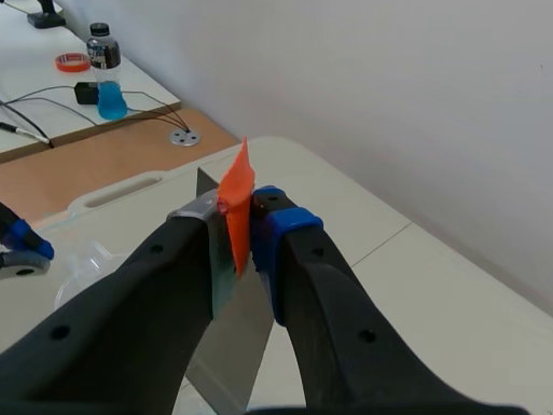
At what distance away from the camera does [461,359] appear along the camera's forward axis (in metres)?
0.417

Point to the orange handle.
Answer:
(236, 194)

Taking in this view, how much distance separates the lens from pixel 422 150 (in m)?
0.670

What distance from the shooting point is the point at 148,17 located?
44.89 inches

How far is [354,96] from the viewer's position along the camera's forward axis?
731 millimetres

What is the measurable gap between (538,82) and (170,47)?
904 mm

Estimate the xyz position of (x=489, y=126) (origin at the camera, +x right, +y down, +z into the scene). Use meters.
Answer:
(0.297, -0.113, 0.571)

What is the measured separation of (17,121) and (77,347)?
44.29 inches

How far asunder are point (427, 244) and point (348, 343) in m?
0.501

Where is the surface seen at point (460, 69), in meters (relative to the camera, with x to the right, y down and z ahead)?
(0.257, -0.192, 0.570)

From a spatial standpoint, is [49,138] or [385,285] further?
[49,138]

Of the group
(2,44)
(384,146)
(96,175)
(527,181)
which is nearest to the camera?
(527,181)

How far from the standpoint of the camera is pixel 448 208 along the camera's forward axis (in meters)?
0.676

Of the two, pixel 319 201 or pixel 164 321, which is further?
pixel 319 201

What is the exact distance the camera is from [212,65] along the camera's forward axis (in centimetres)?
100.4

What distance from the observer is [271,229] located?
10.4 cm

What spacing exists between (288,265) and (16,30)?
165.3cm

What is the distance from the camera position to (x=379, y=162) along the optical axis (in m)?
0.745
